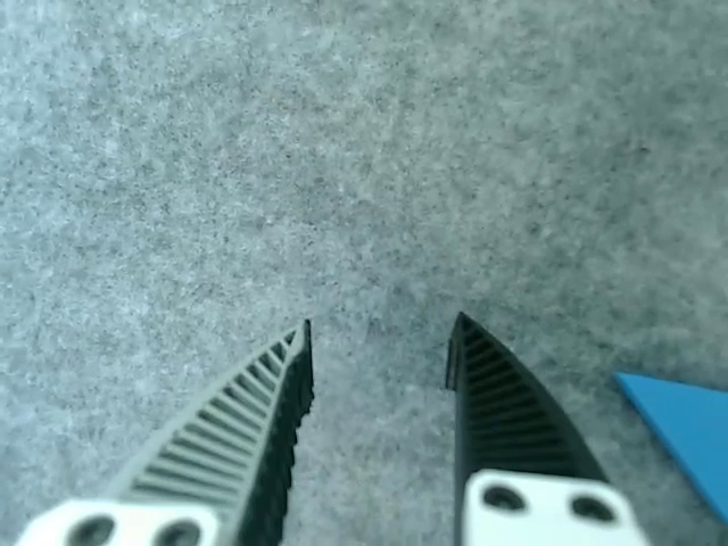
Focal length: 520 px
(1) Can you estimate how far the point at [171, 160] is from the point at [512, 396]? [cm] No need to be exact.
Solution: 11 cm or so.
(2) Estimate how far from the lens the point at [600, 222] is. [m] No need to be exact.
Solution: Roughly 0.13 m.
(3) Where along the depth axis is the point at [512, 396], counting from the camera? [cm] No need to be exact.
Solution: Roughly 10 cm from the viewpoint.
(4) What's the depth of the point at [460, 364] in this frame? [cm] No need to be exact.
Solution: 11 cm, roughly.
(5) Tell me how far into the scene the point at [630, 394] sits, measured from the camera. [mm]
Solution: Estimated at 128 mm.
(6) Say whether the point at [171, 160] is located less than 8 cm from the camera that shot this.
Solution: No
